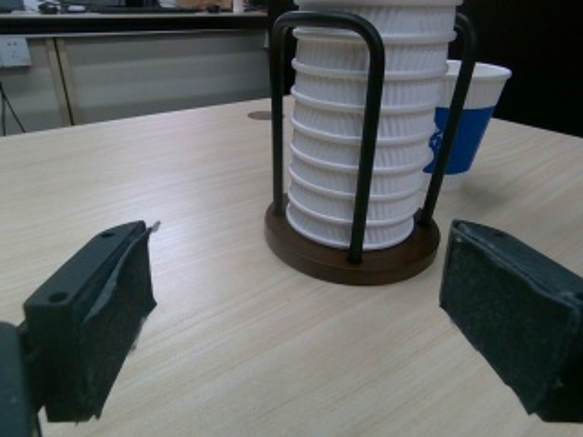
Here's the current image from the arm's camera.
1. camera to the spot at [472, 323] distance pls
approximately 8.8 centimetres
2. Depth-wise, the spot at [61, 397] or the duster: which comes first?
not in frame
3. Estimate how far from the lens the holder is.
approximately 21.1 centimetres
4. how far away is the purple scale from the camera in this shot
can't see any purple scale
5. Is the spot at [81, 117] less than 300 centimetres away from where the picture was taken?
yes
